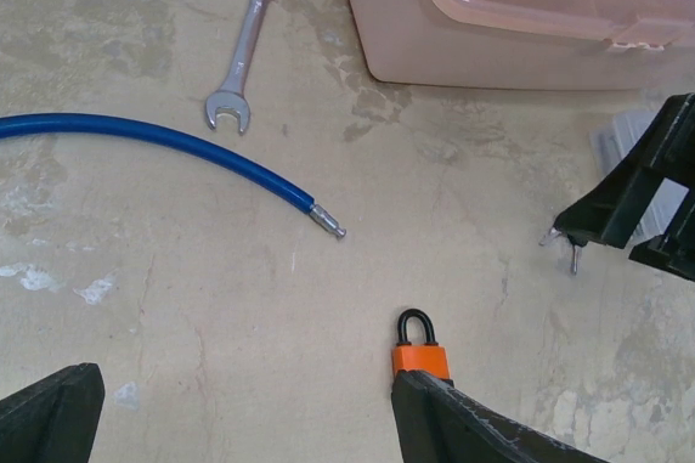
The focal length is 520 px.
Input: From the camera's perspective, if the gripper moves sideways to knock the padlock at pixel (414, 357) aside, is the gripper side farthest from the padlock at pixel (414, 357) its left or right?
Output: left
Input: Were the wrist camera rolled upside down about its lens axis, would the padlock at pixel (414, 357) show up to the right or left of the steel wrench at pixel (225, 102)?
Output: left
Input: Suppose the picture is rotated 270 degrees counterclockwise. Is the steel wrench at pixel (225, 102) then in the bottom or top half?
Output: top
